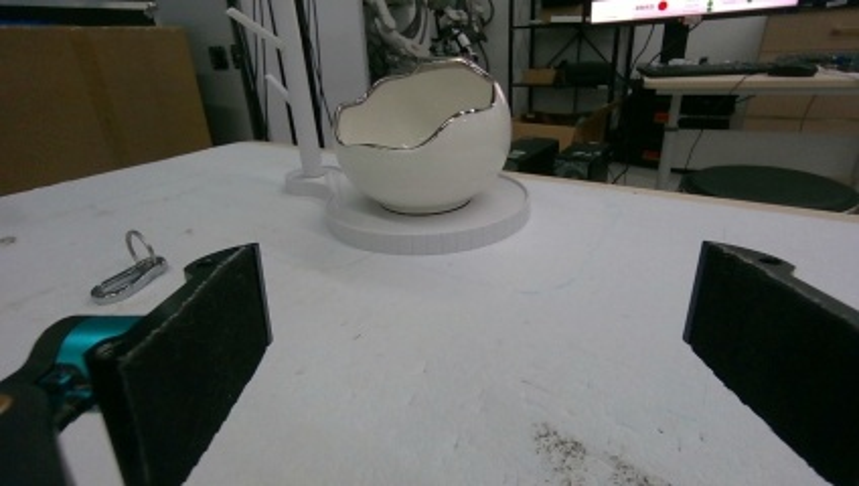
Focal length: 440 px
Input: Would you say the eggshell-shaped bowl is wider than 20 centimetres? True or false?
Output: false
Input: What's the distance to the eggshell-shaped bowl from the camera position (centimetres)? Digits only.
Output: 36.6
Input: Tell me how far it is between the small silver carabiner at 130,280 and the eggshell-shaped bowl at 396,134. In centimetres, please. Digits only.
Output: 21.7
